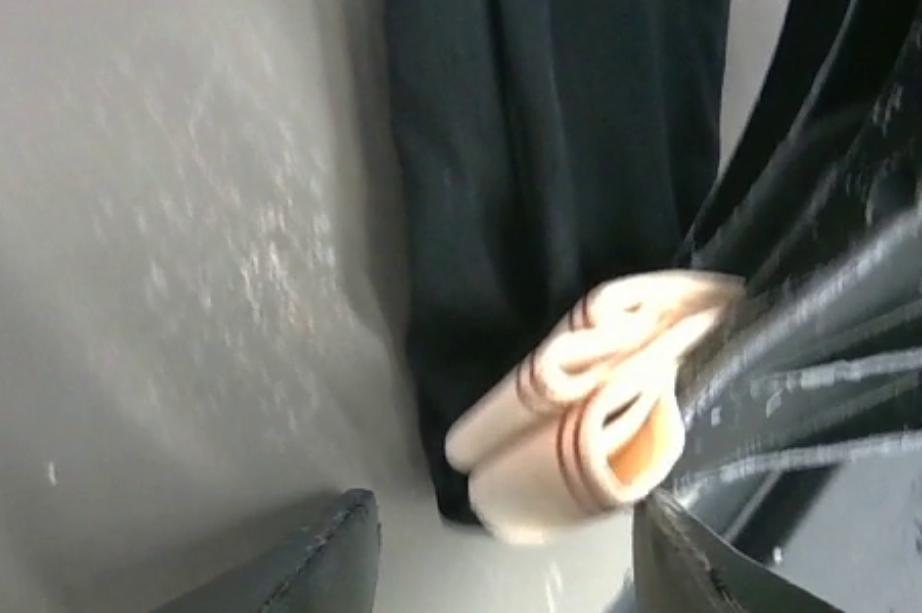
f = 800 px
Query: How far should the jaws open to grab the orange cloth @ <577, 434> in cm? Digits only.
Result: 3.0
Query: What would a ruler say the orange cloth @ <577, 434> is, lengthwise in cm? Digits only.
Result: 6.4
